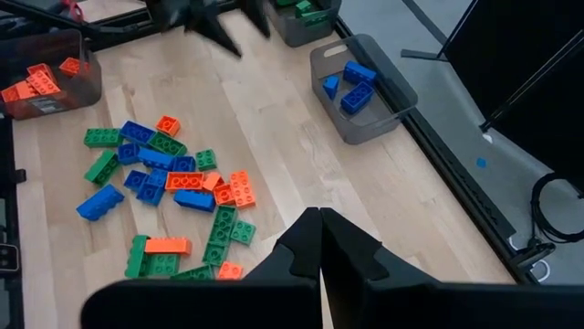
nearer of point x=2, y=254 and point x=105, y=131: point x=2, y=254
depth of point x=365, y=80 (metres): 0.61
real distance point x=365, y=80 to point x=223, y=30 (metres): 0.33
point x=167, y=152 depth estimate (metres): 0.55
